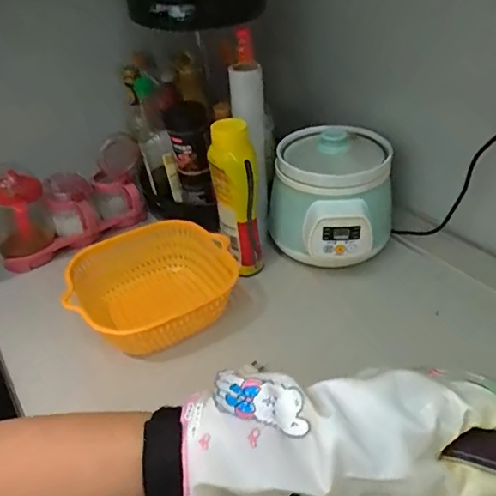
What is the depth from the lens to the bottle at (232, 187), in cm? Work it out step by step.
Edge pixels: (224, 118), (251, 275)
Physical size parallel to the image plane ≈ 25.2 cm
Apparent size = sqrt((251 - 224)^2 + (275 - 118)^2) = 159 px
Focal length ≈ 490 px
Depth = focal length * physical size / apparent size = 490 * 25.2 / 159 = 77.7 cm
